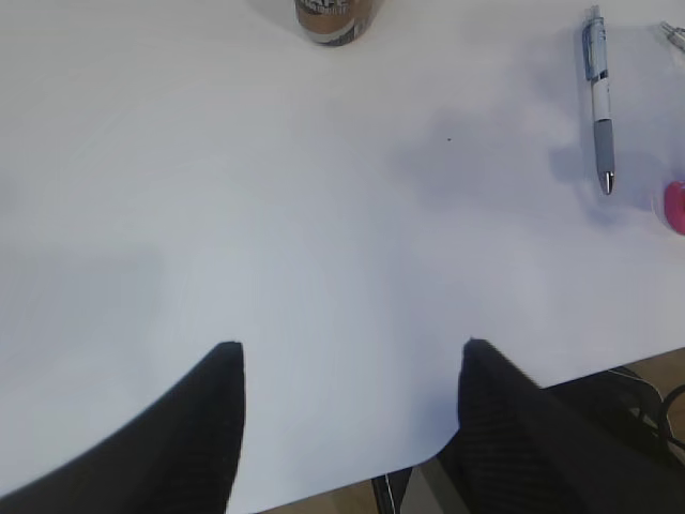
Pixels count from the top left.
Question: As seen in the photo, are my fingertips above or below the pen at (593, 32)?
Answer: Below

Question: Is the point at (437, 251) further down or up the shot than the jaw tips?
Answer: Up

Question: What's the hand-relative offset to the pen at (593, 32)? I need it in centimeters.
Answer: Right: 18.6 cm / up: 7.5 cm / forward: 33.6 cm

